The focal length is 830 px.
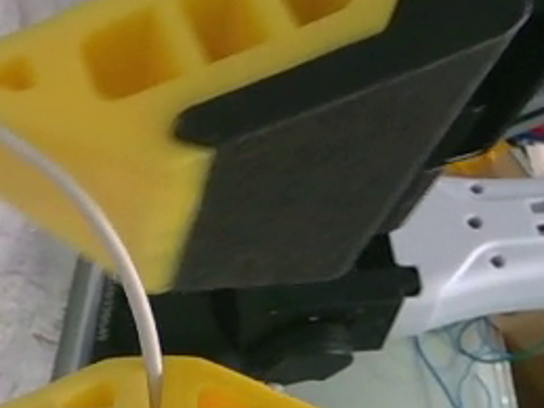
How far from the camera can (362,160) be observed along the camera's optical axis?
0.100 metres

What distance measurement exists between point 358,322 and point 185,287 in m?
0.260

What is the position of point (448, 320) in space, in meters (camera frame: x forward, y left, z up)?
(0.375, -0.073, -0.048)

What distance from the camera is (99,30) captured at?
0.306 ft

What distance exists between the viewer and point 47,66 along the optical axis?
0.092 meters

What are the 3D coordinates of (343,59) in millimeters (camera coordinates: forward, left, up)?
(88, -7, 15)

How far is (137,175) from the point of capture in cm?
8.8

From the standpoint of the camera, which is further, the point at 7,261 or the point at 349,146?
the point at 7,261

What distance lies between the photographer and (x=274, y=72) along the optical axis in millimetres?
88

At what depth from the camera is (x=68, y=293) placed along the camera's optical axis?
0.415 m

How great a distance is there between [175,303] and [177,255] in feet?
1.018

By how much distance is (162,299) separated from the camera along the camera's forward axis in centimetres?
41.0

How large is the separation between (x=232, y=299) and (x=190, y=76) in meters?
0.304

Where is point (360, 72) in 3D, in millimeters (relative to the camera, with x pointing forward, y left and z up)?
(88, -9, 14)

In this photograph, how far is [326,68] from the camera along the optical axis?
0.289 feet

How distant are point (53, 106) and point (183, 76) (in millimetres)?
15

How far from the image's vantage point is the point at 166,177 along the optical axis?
87 mm

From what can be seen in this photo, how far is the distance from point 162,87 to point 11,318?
314 mm
